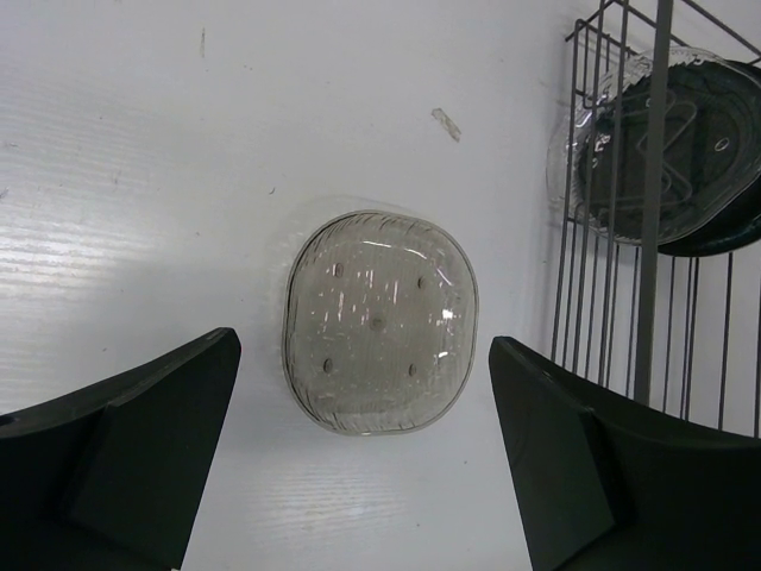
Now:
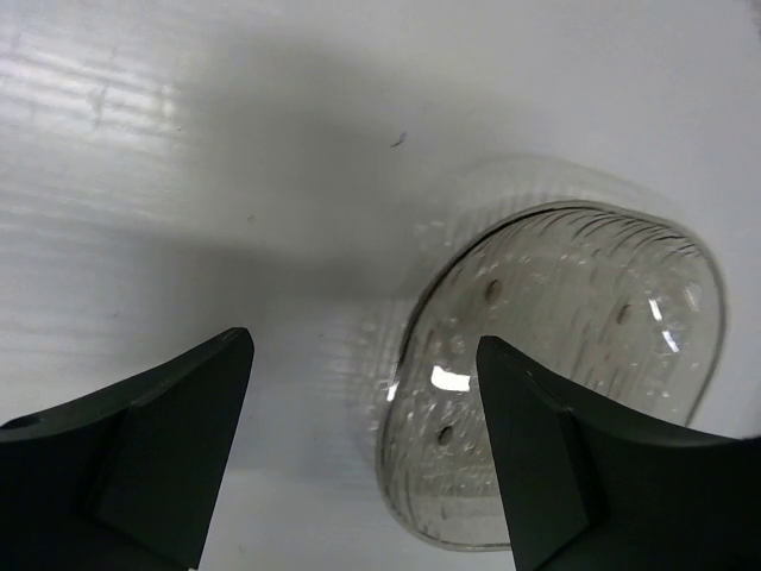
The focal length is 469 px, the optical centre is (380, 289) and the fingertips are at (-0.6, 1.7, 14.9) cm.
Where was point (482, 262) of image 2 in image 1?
[323, 248]
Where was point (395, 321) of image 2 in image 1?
[281, 289]
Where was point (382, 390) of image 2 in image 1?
[280, 334]
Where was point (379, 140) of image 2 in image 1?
[262, 192]
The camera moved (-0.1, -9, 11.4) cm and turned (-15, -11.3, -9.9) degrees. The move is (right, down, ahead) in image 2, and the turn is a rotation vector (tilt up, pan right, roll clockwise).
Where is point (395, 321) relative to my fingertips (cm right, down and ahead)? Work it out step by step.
Same point in image 1: (281, 289)
Lens distortion: small
With the camera's turn undone = (281, 289) rotated by (15, 11.3, 9.9) degrees = (385, 155)
Parallax in y = 155 - 321 = -166 px
Pixels from centre = 155 - 289 = -134 px
Depth = (focal length * move down - pixels from centre * move ahead) / parallax = (469 * (-9) - (-134) * 11.4) / (-166) = (-4221 - (-1527.6)) / (-166) = -2693.4 / (-166) = 16.2 cm
Right of the camera = (x - centre x) * depth / focal length = (395 - 380) * 16.2 / 469 = 0.5 cm
Down from the camera = (y - centre y) * depth / focal length = (321 - 289) * 16.2 / 469 = 1.1 cm
From the fingertips = (right, down, depth) - fingertips = (0.5, 1.1, 16.2) - (-0.6, 1.7, 14.9) = (1.1, -0.6, 1.3) cm
Between the fingers? maybe
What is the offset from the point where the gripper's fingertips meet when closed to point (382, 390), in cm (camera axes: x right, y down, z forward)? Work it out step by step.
Same point in image 1: (280, 334)
Lens distortion: small
With the camera's turn undone = (280, 334) rotated by (15, 11.3, 9.9) degrees = (378, 201)
Parallax in y = 201 - 390 = -189 px
Pixels from centre = 201 - 289 = -88 px
Depth = (focal length * move down - pixels from centre * move ahead) / parallax = (469 * (-9) - (-88) * 11.4) / (-189) = (-4221 - (-1003.2)) / (-189) = -3217.8 / (-189) = 17.0 cm
Right of the camera = (x - centre x) * depth / focal length = (382 - 380) * 17.0 / 469 = 0.1 cm
Down from the camera = (y - centre y) * depth / focal length = (390 - 289) * 17.0 / 469 = 3.7 cm
From the fingertips = (right, down, depth) - fingertips = (0.1, 3.7, 17.0) - (-0.6, 1.7, 14.9) = (0.7, 2.0, 2.1) cm
Between the fingers? no
